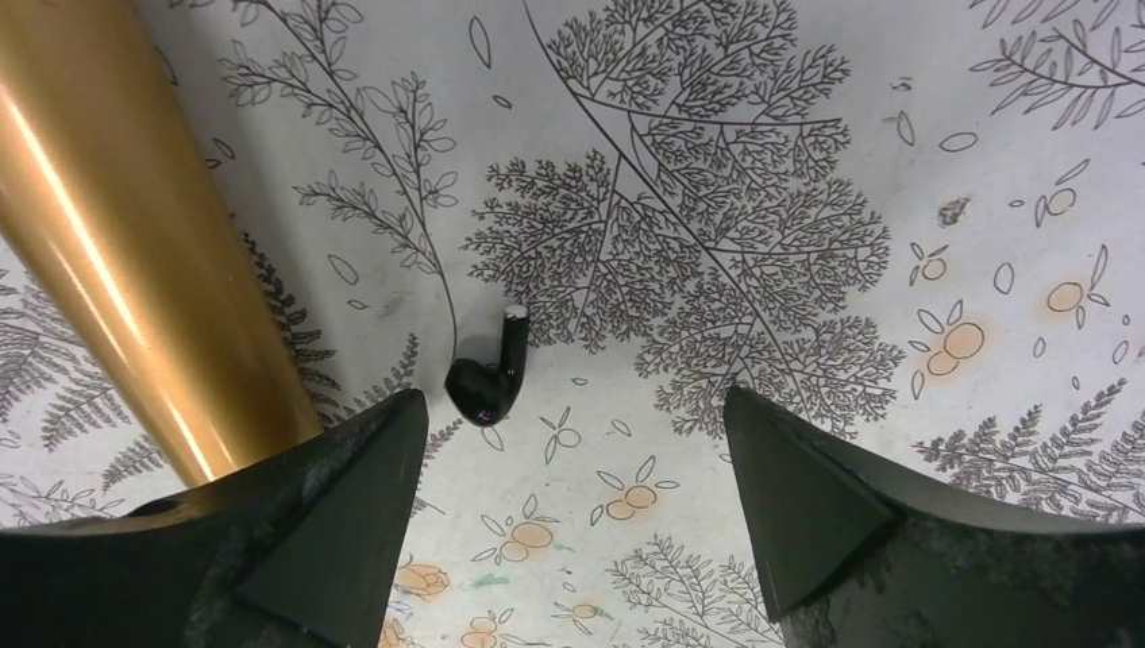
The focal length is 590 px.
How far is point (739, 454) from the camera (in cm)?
13.8
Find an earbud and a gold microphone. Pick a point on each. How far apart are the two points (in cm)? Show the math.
Earbud: pixel (482, 388), depth: about 14.6 cm
Gold microphone: pixel (116, 228), depth: about 9.9 cm
Gap in the image plane: about 6.4 cm
Depth gap = 14.6 - 9.9 = 4.7 cm
Distance = sqrt(gap in the image plane^2 + depth gap^2) = sqrt(6.4^2 + 4.7^2) = 7.9 cm
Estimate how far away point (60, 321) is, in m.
0.14
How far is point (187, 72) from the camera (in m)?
0.11
